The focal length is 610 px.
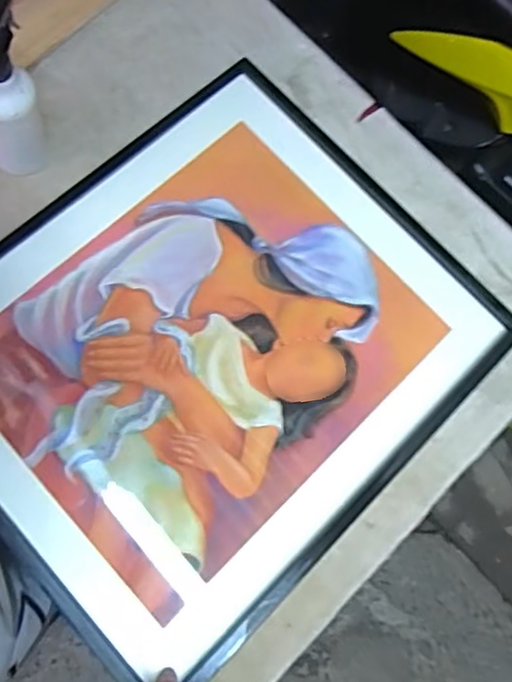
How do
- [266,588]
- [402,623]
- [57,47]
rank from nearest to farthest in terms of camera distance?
[266,588] < [57,47] < [402,623]

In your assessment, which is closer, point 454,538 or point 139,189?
point 139,189

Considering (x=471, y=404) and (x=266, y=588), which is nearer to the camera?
(x=266, y=588)

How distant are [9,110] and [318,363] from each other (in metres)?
0.46

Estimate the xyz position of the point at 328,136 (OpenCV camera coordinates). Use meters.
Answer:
(0.098, -0.281, 0.826)

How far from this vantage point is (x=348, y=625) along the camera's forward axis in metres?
1.47

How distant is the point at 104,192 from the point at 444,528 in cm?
121.6

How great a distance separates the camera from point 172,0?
81.6 centimetres

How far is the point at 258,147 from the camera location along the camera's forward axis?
31.62 inches

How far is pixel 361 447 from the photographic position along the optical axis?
753 millimetres

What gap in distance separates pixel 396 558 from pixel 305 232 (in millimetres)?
982

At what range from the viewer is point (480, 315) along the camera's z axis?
0.80 m

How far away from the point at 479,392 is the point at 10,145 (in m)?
0.66

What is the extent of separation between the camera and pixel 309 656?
4.710ft

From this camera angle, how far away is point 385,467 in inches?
29.39

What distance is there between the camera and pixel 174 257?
75.4cm

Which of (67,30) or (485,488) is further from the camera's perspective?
(485,488)

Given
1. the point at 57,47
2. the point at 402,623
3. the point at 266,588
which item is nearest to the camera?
the point at 266,588

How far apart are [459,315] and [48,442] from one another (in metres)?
0.52

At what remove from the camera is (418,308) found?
798mm

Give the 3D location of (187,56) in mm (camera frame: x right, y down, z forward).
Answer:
(-93, -389, 797)

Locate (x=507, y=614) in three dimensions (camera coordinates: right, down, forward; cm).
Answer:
(57.6, 62.6, 156.2)

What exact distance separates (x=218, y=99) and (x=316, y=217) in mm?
208
